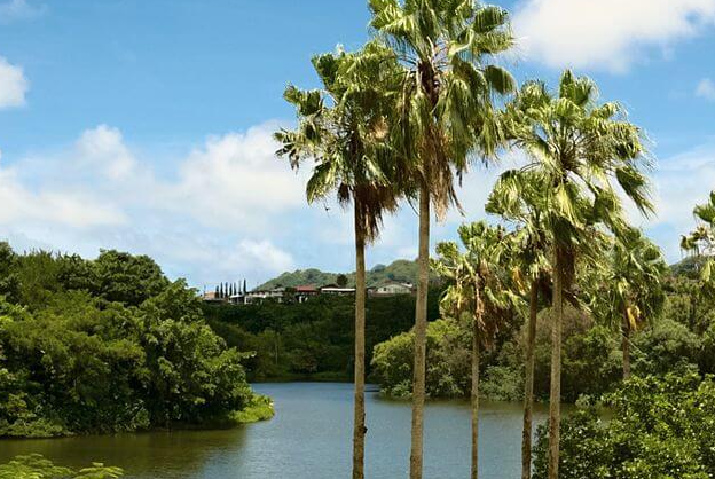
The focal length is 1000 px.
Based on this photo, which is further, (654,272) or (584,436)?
(654,272)

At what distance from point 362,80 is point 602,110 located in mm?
5459

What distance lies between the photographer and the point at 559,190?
2203 cm

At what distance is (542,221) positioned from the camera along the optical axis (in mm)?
23295

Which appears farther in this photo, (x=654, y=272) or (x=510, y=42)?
(x=654, y=272)

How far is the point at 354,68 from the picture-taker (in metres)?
22.1

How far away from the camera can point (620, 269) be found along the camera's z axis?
28995 millimetres

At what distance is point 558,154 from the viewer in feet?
73.8

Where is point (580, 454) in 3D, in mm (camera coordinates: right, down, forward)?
(5497, 5286, 23974)

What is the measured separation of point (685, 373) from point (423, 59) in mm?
10165

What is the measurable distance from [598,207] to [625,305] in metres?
8.88

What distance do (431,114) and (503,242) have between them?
6065mm

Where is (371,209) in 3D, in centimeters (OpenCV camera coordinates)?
(36, -69, 2318)

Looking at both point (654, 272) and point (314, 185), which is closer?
point (314, 185)

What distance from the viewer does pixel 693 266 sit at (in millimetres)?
31414

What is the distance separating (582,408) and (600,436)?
1.39 m

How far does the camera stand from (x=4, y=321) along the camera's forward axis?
7771cm

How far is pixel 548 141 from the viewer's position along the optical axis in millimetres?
22490

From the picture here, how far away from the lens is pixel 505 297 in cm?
3011

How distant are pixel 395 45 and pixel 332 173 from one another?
318 centimetres

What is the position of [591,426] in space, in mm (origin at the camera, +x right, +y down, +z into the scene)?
(5861, 4673, 24339)
